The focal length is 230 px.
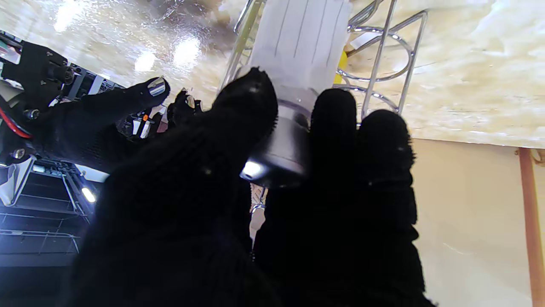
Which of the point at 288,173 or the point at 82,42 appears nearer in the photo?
the point at 288,173

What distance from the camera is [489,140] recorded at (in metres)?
0.286

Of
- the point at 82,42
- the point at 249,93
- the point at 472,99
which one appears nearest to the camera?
the point at 249,93

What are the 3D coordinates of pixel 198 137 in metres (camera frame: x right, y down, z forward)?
(-0.021, -0.006, 0.067)

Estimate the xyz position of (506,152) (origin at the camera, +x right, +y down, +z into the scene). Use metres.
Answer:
(0.305, -0.007, 0.295)

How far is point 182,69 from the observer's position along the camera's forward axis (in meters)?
0.392

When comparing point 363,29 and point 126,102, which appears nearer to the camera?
point 363,29

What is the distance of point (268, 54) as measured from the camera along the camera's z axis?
4.82 inches

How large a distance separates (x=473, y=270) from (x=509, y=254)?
0.041 metres

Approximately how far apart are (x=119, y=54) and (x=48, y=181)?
5.978 metres

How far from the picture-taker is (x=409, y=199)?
99mm

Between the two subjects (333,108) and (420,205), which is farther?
(420,205)

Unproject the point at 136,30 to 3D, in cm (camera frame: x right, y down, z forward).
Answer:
(-18.0, -17.0, 31.1)

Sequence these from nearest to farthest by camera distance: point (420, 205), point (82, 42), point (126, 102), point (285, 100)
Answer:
point (285, 100)
point (126, 102)
point (420, 205)
point (82, 42)

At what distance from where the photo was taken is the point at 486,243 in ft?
0.908

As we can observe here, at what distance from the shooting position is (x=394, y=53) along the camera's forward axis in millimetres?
197

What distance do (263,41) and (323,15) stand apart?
3.5 centimetres

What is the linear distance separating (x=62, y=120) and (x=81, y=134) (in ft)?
0.058

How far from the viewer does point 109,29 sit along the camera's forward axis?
0.334 metres

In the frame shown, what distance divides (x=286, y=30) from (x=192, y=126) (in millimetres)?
84

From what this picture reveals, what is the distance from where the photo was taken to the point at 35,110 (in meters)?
0.205

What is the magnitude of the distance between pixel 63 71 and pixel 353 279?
298mm

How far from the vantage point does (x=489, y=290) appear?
26.1 centimetres
